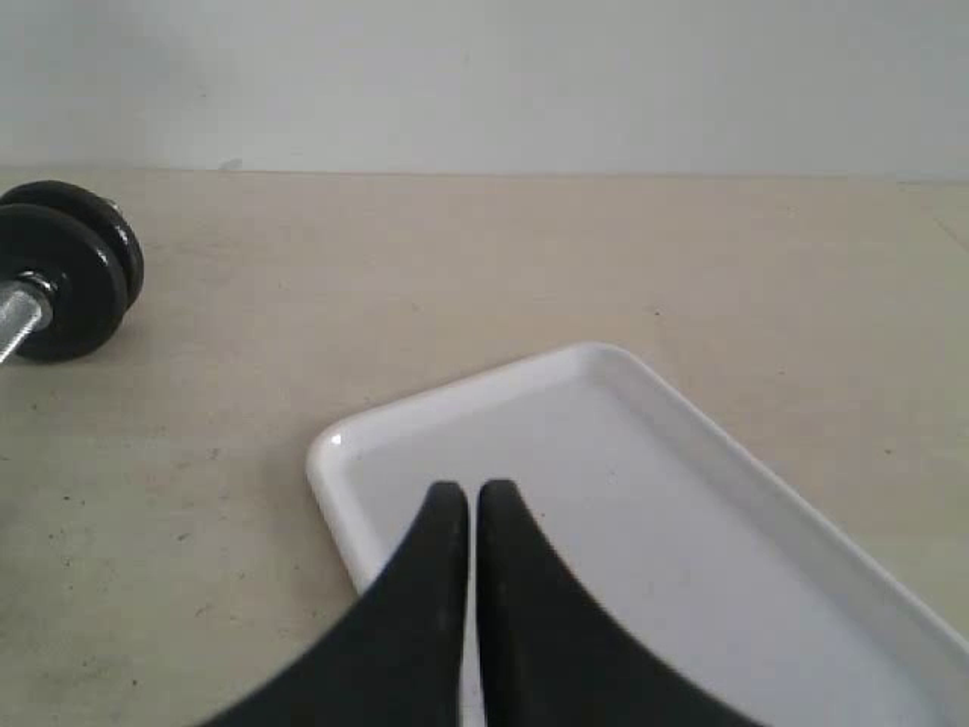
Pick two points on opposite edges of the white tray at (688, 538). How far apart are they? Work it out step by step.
Physical size ≈ 27.6 cm
Opposite edges: (344, 421), (936, 616)
Size in pixels = √((936 − 344)² + (616 − 421)²) = 623 px
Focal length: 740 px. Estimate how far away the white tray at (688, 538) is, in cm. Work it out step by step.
Distance from the camera = focal length × physical size / size in pixels = 740 × 27.6 / 623 = 32.8 cm
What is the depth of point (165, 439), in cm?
38.6
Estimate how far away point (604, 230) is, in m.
0.577
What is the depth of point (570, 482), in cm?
36.5
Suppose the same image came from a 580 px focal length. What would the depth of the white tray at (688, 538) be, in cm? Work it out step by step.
Distance from the camera = focal length × physical size / size in pixels = 580 × 27.6 / 623 = 25.7 cm
